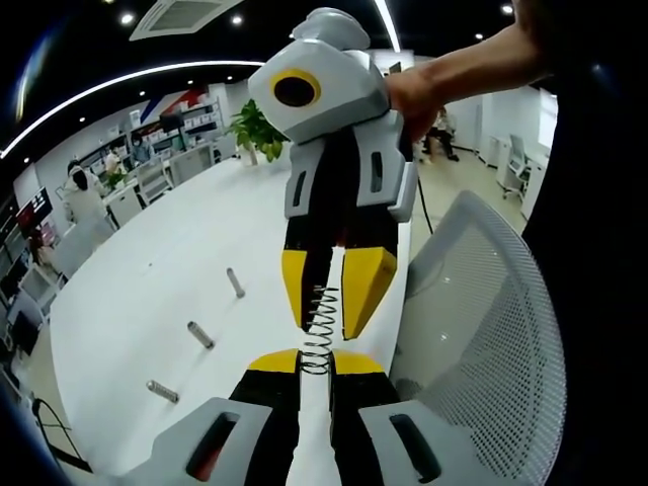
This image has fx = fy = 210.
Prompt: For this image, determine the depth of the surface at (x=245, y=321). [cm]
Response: Around 29.9 cm

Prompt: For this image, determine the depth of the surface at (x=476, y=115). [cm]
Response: Around 319.7 cm

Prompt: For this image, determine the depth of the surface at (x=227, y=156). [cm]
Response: Around 144.7 cm

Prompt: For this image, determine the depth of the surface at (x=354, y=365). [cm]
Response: Around 8.6 cm

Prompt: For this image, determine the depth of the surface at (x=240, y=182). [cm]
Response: Around 80.8 cm

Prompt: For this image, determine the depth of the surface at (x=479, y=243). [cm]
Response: Around 21.2 cm

